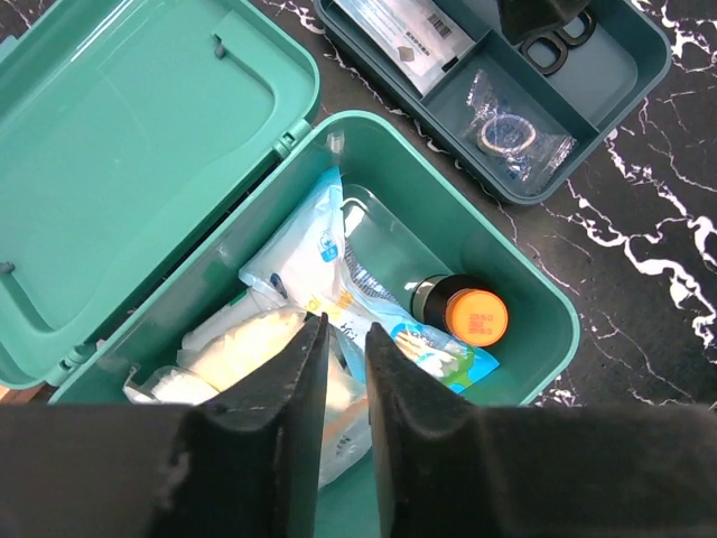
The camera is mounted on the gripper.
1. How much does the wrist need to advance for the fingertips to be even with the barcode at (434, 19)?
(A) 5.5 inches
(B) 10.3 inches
(B) 10.3 inches
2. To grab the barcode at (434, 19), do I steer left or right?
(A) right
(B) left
(A) right
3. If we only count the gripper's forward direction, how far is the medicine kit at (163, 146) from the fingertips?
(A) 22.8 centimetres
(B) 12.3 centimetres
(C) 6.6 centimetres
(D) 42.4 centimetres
(B) 12.3 centimetres
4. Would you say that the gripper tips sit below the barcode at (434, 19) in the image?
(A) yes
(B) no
(A) yes
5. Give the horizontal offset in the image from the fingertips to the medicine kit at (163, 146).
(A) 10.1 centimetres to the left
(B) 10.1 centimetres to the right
(A) 10.1 centimetres to the left
